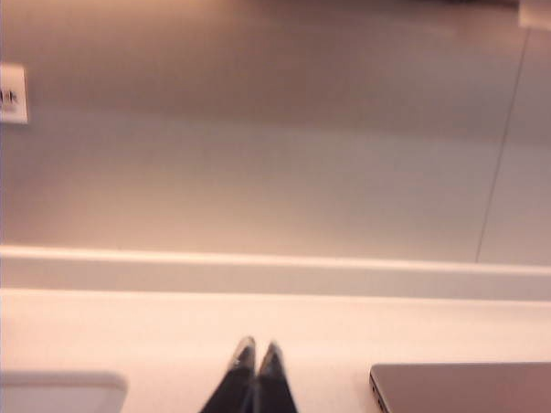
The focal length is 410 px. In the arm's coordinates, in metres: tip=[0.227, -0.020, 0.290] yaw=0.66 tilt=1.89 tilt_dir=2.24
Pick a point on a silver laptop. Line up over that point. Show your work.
Silver laptop: pixel (479, 387)
Spot straight below the gripper: below the image
Offset right in the image ≈ 0.194 m
Offset up in the image ≈ 0.266 m
Image right, in the arm's axes = (cos(yaw), sin(yaw)) = (cos(0.66), sin(0.66)) = (0.790, 0.613)
Image up, in the arm's axes = (-sin(yaw), cos(yaw)) = (-0.613, 0.790)
Move = offset right × image right + offset up × image up = 0.194 × (0.790, 0.613) + 0.266 × (-0.613, 0.790) = (-0.010, 0.329) m
Target = tip + move = (0.227, -0.020) + (-0.010, 0.329) = (0.217, 0.309) m
Length of the move = √((-0.010)² + 0.329²) = 0.329 m
Lined up before the move (within 0.02 m)? 0.329 ≥ 0.02, so no
